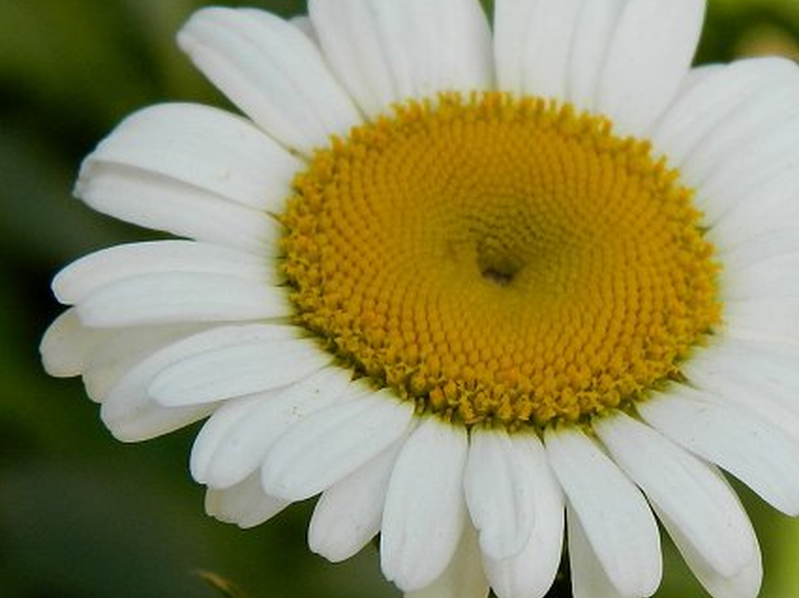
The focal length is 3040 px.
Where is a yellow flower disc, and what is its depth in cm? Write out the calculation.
Location: (499, 261)
Endpoints: (284, 220), (721, 300)
Apparent size = √((721 − 284)² + (300 − 220)²) = 444 px
True size ≈ 2.7 cm
Distance = focal length × true size ÷ apparent size = 3040 × 2.7 ÷ 444 = 18.5 cm
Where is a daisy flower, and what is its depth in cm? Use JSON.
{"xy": [503, 282], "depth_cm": 18.6}
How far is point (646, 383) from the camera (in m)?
0.179
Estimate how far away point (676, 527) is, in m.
0.172
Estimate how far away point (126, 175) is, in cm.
17.9
